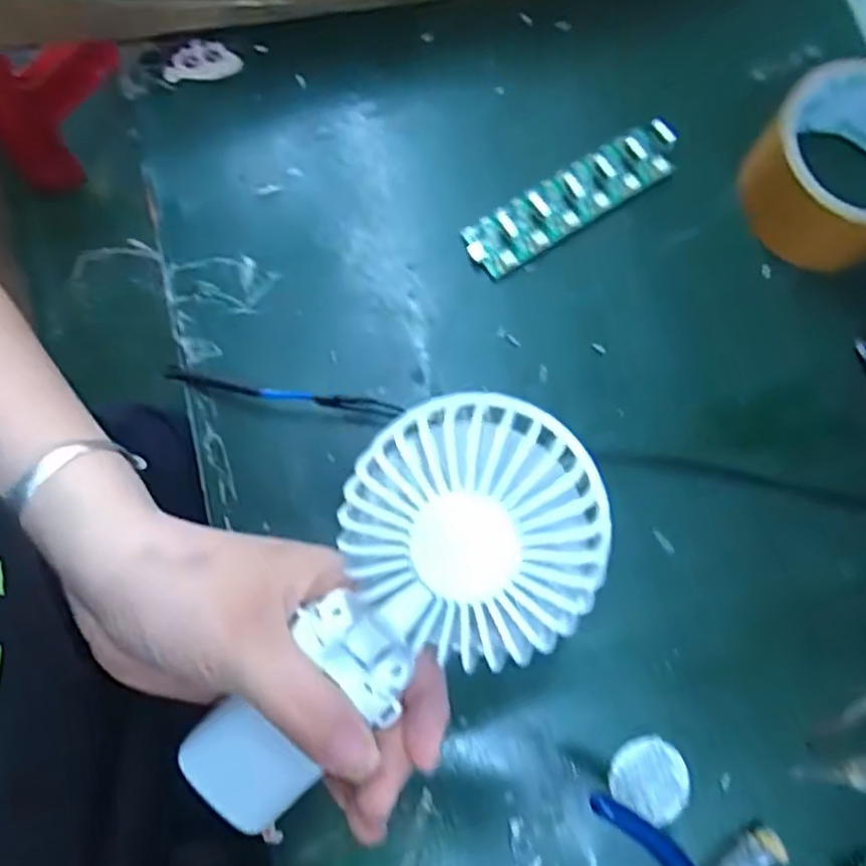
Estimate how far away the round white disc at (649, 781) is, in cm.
30.2
